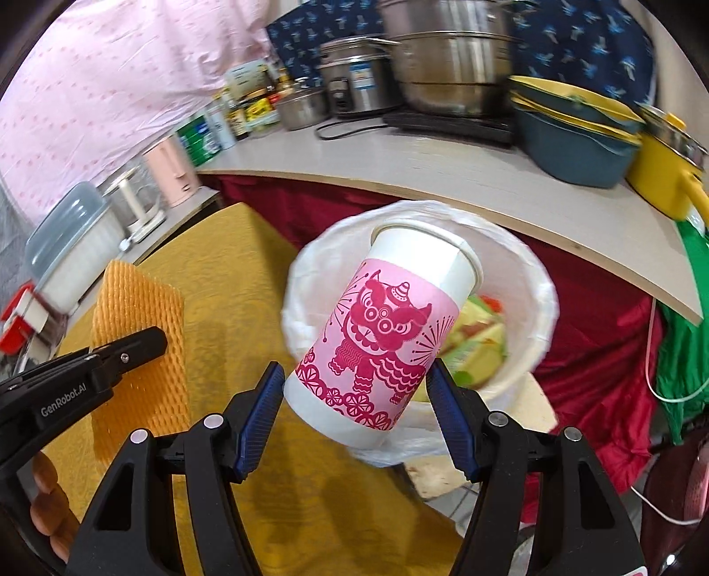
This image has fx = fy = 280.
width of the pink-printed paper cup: 43 mm
